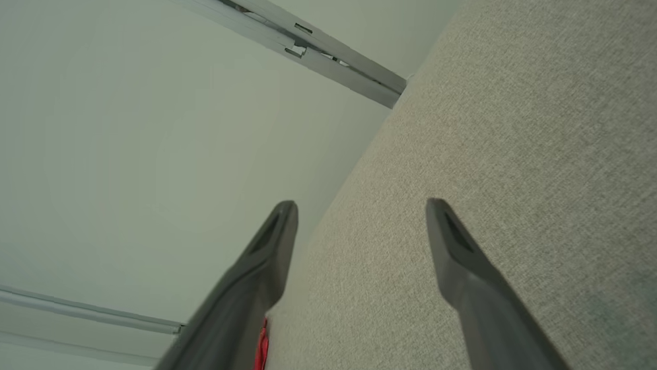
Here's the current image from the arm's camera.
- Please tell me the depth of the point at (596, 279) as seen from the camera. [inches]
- 5.0 inches
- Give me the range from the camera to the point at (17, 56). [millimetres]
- 553 millimetres
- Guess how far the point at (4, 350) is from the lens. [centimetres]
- 84.6 centimetres
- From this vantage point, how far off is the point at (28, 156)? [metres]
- 0.661 metres
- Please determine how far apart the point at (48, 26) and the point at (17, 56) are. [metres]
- 0.086 metres
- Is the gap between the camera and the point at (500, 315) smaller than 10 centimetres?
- yes
